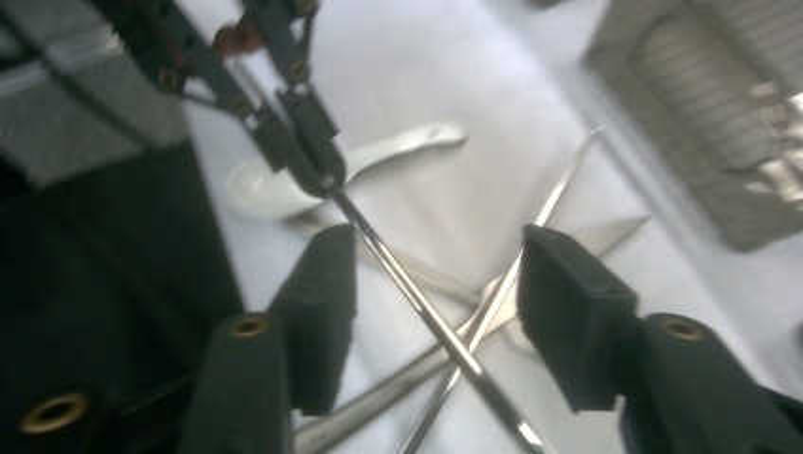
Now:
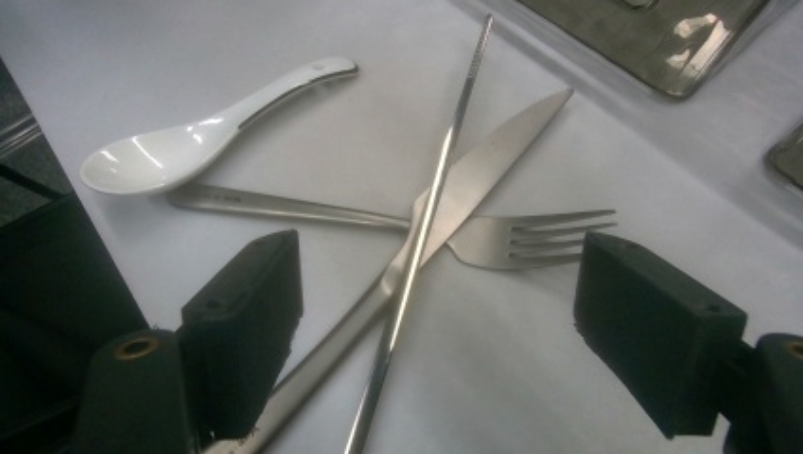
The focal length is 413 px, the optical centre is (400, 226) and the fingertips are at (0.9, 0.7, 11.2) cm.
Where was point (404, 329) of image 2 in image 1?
[462, 378]
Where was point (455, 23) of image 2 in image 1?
[560, 117]
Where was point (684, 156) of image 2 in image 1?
[729, 303]
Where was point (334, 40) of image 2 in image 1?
[449, 107]
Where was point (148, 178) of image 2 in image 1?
[277, 198]
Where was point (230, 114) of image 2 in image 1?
[350, 159]
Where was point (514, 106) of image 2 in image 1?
[592, 215]
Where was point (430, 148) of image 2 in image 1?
[510, 235]
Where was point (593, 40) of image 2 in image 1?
[684, 169]
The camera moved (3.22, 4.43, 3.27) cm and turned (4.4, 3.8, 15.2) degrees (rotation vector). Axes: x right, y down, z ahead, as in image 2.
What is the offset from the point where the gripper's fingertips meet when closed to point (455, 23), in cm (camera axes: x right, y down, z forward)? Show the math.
Same point in image 1: (560, 117)
Lens distortion: small
Corrected for the turn = (560, 117) rotated by (-4.4, -3.8, -15.2) degrees = (498, 119)
Shift in y = 119 - 23 = 96 px
Pixels from centre = 119 - 226 = -107 px
Depth = (focal length × move down - pixels from centre × move ahead) / shift = (413 × 4.43 - (-107) × 3.27) / 96 = (1829.59 - (-349.89)) / 96 = 2179.48 / 96 = 22.7 cm
Right of the camera = (x - centre x) × depth / focal length = (455 - 400) × 22.7 / 413 = 3.0 cm
Down from the camera = (y - centre y) × depth / focal length = (23 - 226) × 22.7 / 413 = -11.2 cm
Offset = (right, down, depth) - fingertips = (3.0, -11.2, 22.7) - (0.9, 0.7, 11.2) = (2.1, -11.9, 11.5) cm
Is that point where the fingertips would close? no
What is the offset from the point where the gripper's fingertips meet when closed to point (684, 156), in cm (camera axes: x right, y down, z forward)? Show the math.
Same point in image 1: (729, 303)
Lens distortion: small
Corrected for the turn = (729, 303) rotated by (-4.4, -3.8, -15.2) degrees = (701, 249)
Shift in y = 249 - 156 = 93 px
Pixels from centre = 249 - 226 = 23 px
Depth = (focal length × move down - pixels from centre × move ahead) / shift = (413 × 4.43 - 23 × 3.27) / 93 = (1829.59 - 75.21) / 93 = 1754.38 / 93 = 18.9 cm
Right of the camera = (x - centre x) × depth / focal length = (684 - 400) × 18.9 / 413 = 13.0 cm
Down from the camera = (y - centre y) × depth / focal length = (156 - 226) × 18.9 / 413 = -3.2 cm
Offset = (right, down, depth) - fingertips = (13.0, -3.2, 18.9) - (0.9, 0.7, 11.2) = (12.1, -3.9, 7.7) cm
Is that point where the fingertips would close? no
